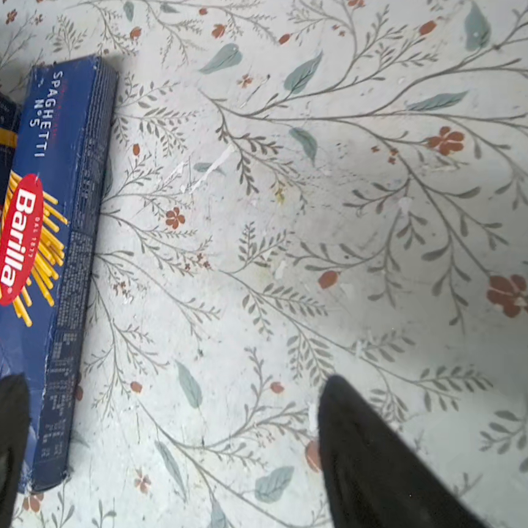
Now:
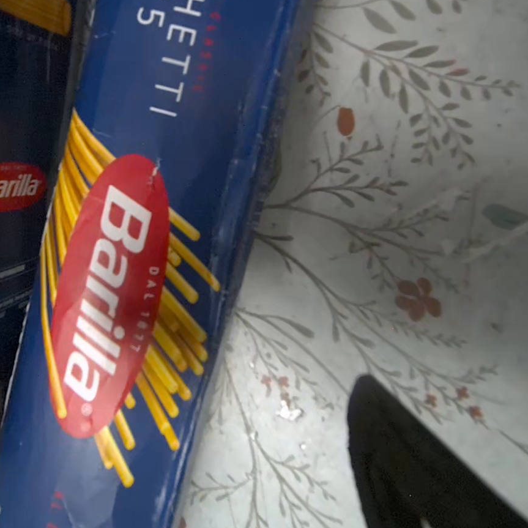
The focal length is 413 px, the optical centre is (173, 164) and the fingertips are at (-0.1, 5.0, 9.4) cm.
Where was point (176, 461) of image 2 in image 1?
[54, 313]
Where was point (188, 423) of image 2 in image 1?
[60, 293]
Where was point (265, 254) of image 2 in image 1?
[109, 222]
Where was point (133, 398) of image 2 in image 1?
[30, 280]
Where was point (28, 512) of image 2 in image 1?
out of view
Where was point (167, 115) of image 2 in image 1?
[41, 156]
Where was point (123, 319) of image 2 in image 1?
[25, 243]
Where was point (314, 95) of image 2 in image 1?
[123, 143]
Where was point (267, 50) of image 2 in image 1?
[81, 123]
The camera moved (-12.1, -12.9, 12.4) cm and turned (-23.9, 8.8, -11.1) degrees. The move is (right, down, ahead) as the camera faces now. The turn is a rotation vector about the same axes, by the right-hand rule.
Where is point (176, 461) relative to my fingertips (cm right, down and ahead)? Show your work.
In image 1: (54, 313)
Lens distortion: small
Corrected for the turn = (54, 313) rotated by (23.9, -8.8, 11.1) degrees = (-22, 107)
Shift in y = 107 - 461 = -354 px
Pixels from centre = 107 - 164 = -57 px
Depth = (focal length * move down - pixels from centre * move ahead) / shift = (413 * (-12.9) - (-57) * 12.4) / (-354) = (-5327.7 - (-706.8)) / (-354) = -4620.9 / (-354) = 13.1 cm
Right of the camera ~ 0.1 cm
Down from the camera ~ 8.9 cm
Offset = (right, down, depth) - fingertips = (0.1, 8.9, 13.1) - (-0.1, 5.0, 9.4) = (0.2, 3.9, 3.7) cm
Between the fingers? no
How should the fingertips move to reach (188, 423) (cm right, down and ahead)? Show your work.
In image 1: (60, 293)
Lens distortion: small
Corrected for the turn = (60, 293) rotated by (23.9, -8.8, 11.1) degrees = (-14, 88)
Shift in y = 88 - 423 = -335 px
Pixels from centre = 88 - 164 = -76 px
Depth = (focal length * move down - pixels from centre * move ahead) / shift = (413 * (-12.9) - (-76) * 12.4) / (-335) = (-5327.7 - (-942.4)) / (-335) = -4385.3 / (-335) = 13.1 cm
Right of the camera ~ 0.5 cm
Down from the camera ~ 7.7 cm
Offset = (right, down, depth) - fingertips = (0.5, 7.7, 13.1) - (-0.1, 5.0, 9.4) = (0.6, 2.7, 3.7) cm
Between the fingers? no
